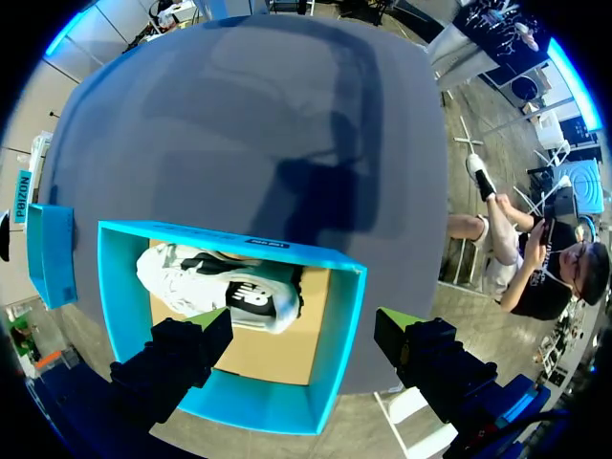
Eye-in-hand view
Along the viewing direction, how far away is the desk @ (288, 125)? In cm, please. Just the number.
32.9
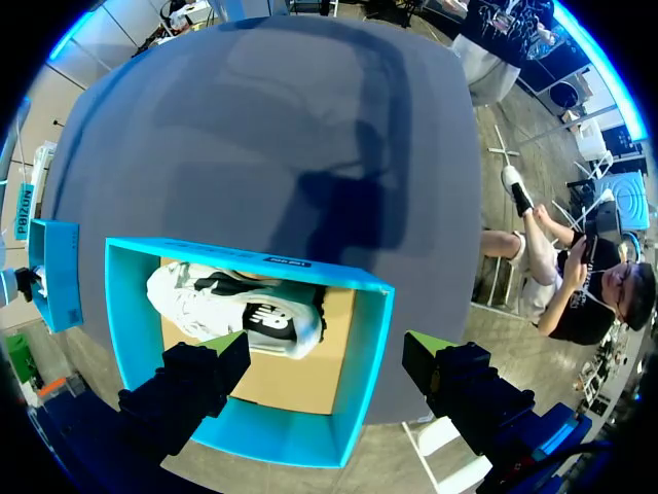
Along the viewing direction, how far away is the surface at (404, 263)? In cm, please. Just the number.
34.5
